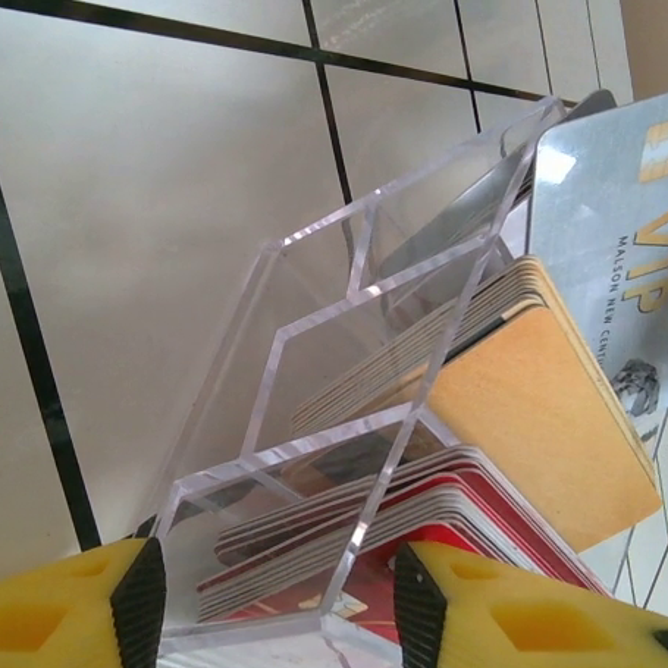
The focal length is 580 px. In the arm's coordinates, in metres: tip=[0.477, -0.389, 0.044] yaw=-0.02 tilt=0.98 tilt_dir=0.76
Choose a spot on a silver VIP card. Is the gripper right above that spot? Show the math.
Silver VIP card: at (636, 198)
Spot straight below the gripper: (262, 564)
Offset right in the image ≈ 0.053 m
Offset up in the image ≈ 0.066 m
Image right, in the arm's axes = (cos(yaw), sin(yaw)) = (cos(-0.02), sin(-0.02)) = (1.000, -0.020)
Image up, in the arm's axes = (-sin(yaw), cos(yaw)) = (0.020, 1.000)
Move = offset right × image right + offset up × image up = 0.053 × (1.000, -0.020) + 0.066 × (0.020, 1.000) = (0.054, 0.065) m
Goal = tip + move = (0.477, -0.389) + (0.054, 0.065) = (0.531, -0.324) m
Distance to move = √(0.054² + 0.065²) = 0.085 m
Lined up (within 0.02 m)? 0.085 ≥ 0.02, so no
